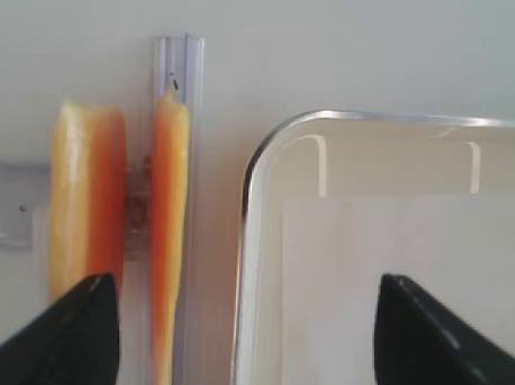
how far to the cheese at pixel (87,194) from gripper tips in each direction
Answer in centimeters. 3.6 cm to the left / 1.9 cm up / 1.4 cm forward
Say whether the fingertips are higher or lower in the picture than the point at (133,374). higher
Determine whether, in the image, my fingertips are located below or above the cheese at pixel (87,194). below
